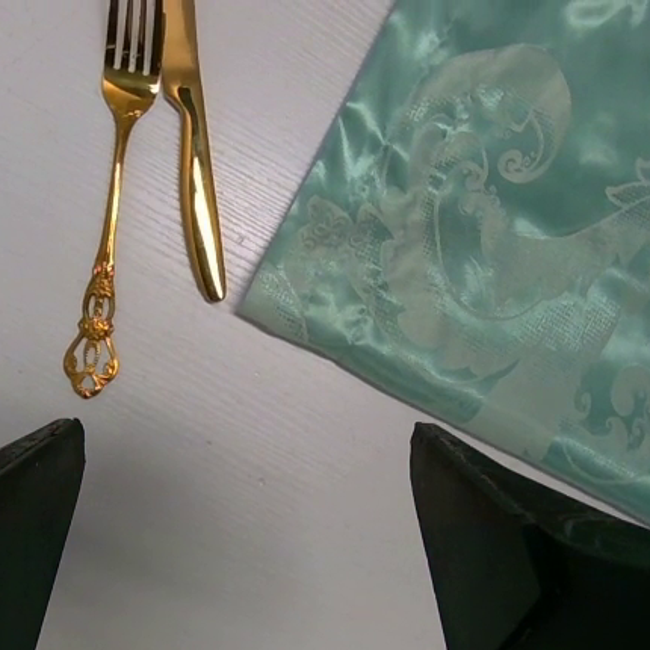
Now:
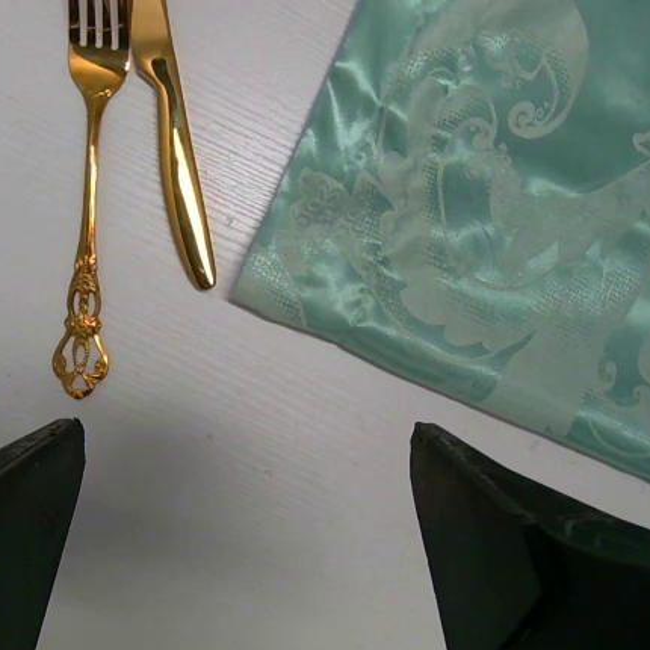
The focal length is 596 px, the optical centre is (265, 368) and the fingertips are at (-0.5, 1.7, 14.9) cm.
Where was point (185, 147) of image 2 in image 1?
[205, 169]
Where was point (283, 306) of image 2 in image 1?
[287, 321]
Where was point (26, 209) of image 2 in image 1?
[50, 215]
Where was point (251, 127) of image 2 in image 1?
[267, 155]
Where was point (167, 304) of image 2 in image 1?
[177, 313]
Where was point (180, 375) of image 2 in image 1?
[185, 382]
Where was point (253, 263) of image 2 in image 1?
[261, 280]
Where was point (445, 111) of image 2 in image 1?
[442, 153]
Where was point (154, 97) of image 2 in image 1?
[179, 121]
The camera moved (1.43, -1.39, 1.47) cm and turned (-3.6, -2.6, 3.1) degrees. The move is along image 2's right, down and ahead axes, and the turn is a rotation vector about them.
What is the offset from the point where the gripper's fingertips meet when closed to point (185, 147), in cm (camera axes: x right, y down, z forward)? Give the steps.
Match in image 1: (205, 169)
Lens distortion: small
With the camera's turn undone = (205, 169) rotated by (3.6, 2.6, -3.1) degrees = (219, 130)
Shift in x = 219 - 185 = 34 px
Pixels from centre = 219 - 265 = -46 px
Depth = (focal length * move right - pixels from centre * move ahead) / shift = (596 * 1.43 - (-46) * 1.47) / 34 = (852.28 - (-67.62)) / 34 = 919.9 / 34 = 27.1 cm
Right of the camera = (x - centre x) * depth / focal length = (185 - 265) * 27.1 / 596 = -3.6 cm
Down from the camera = (y - centre y) * depth / focal length = (147 - 368) * 27.1 / 596 = -10.0 cm
From the fingertips = (right, down, depth) - fingertips = (-3.6, -10.0, 27.1) - (-0.5, 1.7, 14.9) = (-3.1, -11.7, 12.2) cm
Between the fingers? no
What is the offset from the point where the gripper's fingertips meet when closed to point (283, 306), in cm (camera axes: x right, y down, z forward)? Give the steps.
Match in image 1: (287, 321)
Lens distortion: small
With the camera's turn undone = (287, 321) rotated by (3.6, 2.6, -3.1) degrees = (311, 281)
Shift in x = 311 - 283 = 28 px
Pixels from centre = 311 - 265 = 46 px
Depth = (focal length * move right - pixels from centre * move ahead) / shift = (596 * 1.43 - 46 * 1.47) / 28 = (852.28 - 67.62) / 28 = 784.66 / 28 = 28.0 cm
Right of the camera = (x - centre x) * depth / focal length = (283 - 265) * 28.0 / 596 = 0.8 cm
Down from the camera = (y - centre y) * depth / focal length = (306 - 368) * 28.0 / 596 = -2.9 cm
From the fingertips = (right, down, depth) - fingertips = (0.8, -2.9, 28.0) - (-0.5, 1.7, 14.9) = (1.3, -4.6, 13.1) cm
Between the fingers? no
